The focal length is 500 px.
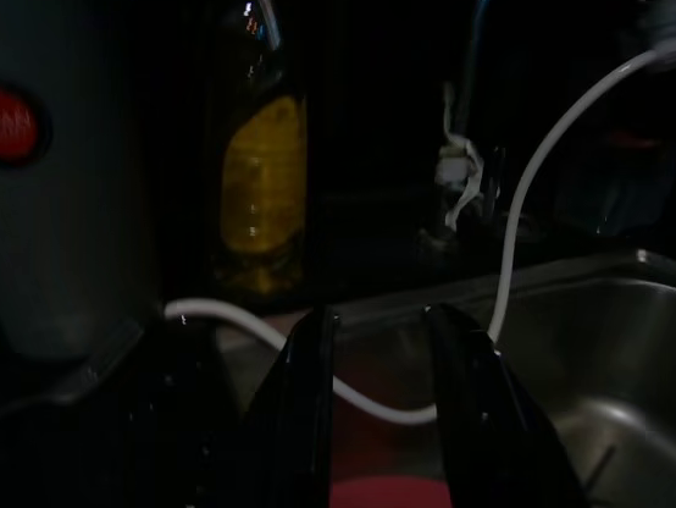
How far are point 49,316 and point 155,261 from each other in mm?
77

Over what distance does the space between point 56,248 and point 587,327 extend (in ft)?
1.715

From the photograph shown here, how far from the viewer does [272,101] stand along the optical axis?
0.373 meters

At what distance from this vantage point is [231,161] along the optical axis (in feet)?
1.265

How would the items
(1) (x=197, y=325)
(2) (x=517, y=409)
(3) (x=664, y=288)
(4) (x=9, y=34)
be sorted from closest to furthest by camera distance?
(2) (x=517, y=409) < (4) (x=9, y=34) < (1) (x=197, y=325) < (3) (x=664, y=288)

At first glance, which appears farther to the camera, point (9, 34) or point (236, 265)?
point (236, 265)

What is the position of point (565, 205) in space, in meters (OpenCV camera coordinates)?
(0.267, -0.057, 0.581)

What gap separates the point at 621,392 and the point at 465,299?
0.256 m

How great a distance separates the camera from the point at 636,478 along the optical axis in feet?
1.708

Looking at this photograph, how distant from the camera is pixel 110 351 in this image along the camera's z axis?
0.312m

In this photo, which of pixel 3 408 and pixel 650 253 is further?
pixel 650 253

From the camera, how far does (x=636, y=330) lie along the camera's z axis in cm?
55.1

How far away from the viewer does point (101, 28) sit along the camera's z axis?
26.6 cm

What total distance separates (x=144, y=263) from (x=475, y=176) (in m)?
0.298

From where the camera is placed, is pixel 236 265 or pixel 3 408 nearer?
pixel 3 408

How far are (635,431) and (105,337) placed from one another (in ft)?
1.832

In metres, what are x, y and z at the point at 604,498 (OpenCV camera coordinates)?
(0.270, 0.248, 0.500)

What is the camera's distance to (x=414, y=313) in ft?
1.485

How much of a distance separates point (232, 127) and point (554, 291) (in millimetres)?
365

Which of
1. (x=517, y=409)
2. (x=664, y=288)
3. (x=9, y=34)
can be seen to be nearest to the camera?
(x=517, y=409)

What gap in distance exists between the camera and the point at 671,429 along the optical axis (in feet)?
1.769

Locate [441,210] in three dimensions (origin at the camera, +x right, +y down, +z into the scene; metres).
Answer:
(0.101, -0.042, 0.485)

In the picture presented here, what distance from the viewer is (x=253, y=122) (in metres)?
0.376
